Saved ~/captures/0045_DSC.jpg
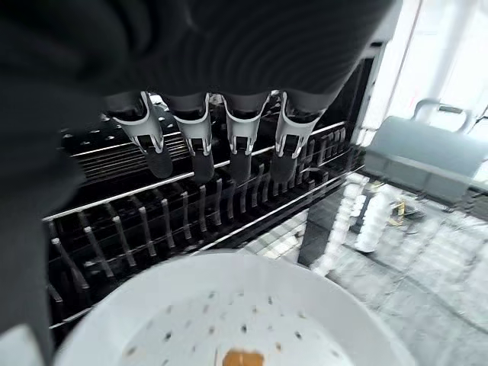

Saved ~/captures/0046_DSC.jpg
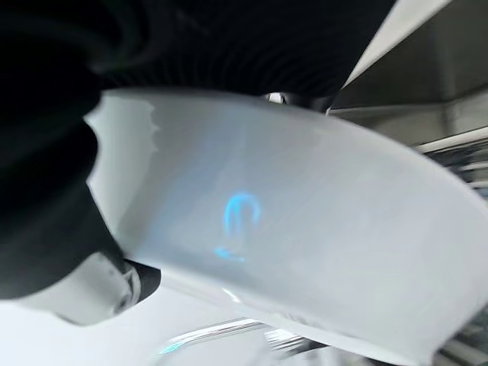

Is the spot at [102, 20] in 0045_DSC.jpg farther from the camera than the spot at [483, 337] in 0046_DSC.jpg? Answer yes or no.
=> no
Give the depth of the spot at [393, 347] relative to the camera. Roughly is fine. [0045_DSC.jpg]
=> 13 cm
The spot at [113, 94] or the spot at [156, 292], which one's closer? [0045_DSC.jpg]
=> the spot at [113, 94]
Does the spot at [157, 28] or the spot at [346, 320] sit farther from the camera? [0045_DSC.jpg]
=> the spot at [346, 320]
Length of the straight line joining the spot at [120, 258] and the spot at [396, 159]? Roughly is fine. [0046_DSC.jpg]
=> 8 cm
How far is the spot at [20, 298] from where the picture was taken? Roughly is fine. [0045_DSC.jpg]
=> 10 cm
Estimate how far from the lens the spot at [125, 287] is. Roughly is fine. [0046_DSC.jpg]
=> 8 cm
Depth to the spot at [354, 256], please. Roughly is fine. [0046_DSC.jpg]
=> 8 cm
